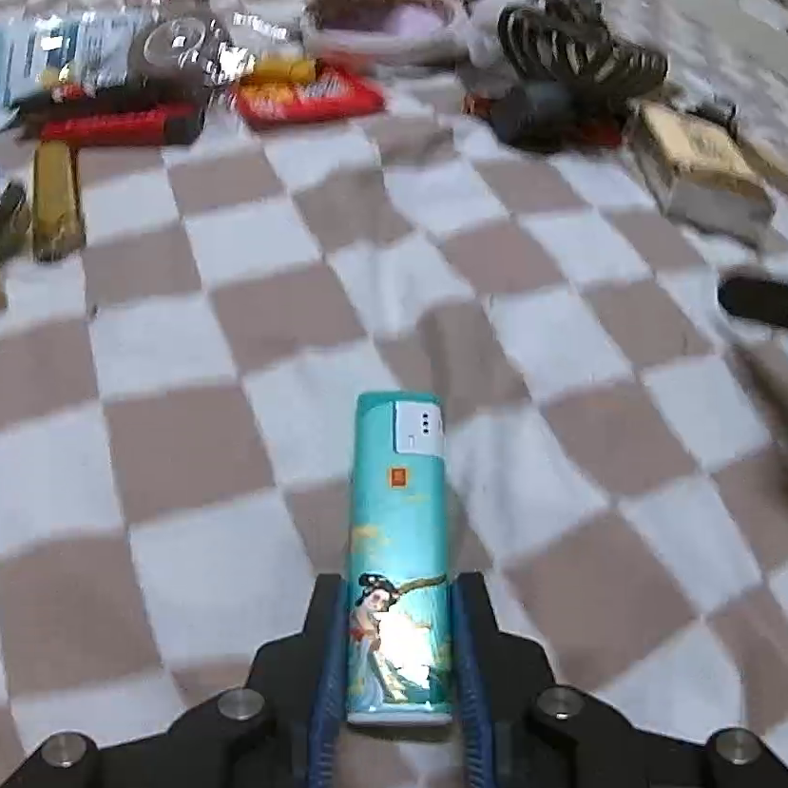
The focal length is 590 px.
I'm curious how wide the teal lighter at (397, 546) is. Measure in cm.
2.0 cm
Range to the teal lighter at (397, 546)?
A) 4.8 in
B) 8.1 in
A)
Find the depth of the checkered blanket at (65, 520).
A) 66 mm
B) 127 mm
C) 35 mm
B)
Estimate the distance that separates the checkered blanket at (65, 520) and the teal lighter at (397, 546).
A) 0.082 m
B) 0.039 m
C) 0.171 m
A)
